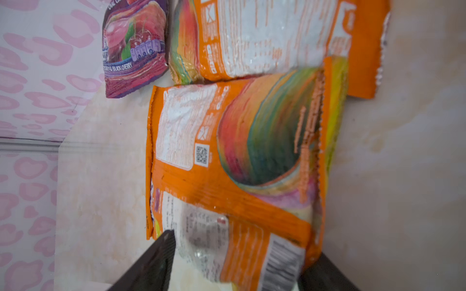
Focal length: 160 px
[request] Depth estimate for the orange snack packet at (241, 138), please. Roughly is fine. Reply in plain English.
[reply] Depth: 8 cm.
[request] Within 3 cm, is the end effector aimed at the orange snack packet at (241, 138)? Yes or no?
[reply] no
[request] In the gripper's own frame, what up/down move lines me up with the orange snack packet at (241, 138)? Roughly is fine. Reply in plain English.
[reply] It's 5 cm up in the gripper's frame.
